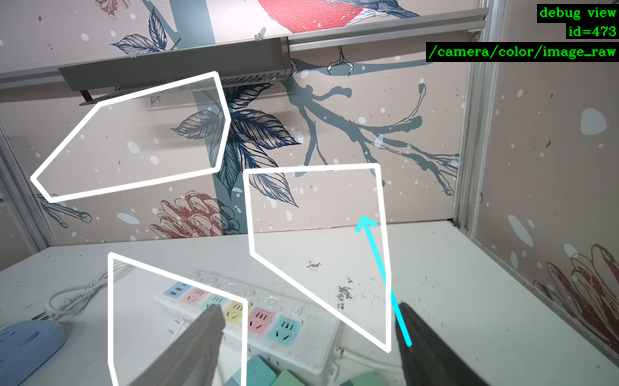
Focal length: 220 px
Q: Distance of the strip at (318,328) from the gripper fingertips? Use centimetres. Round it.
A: 21
